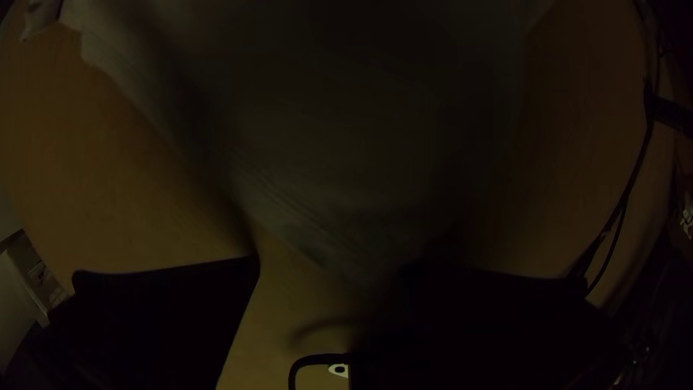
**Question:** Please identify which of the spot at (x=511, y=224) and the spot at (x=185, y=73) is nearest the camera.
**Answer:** Closer: the spot at (x=185, y=73)

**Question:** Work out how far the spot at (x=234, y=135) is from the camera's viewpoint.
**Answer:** Around 0.092 metres.

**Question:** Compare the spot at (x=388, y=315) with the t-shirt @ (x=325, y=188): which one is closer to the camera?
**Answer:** The t-shirt @ (x=325, y=188).

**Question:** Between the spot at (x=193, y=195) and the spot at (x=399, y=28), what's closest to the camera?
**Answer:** Should be the spot at (x=399, y=28).

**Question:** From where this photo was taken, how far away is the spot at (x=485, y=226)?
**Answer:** It's 0.108 metres away.

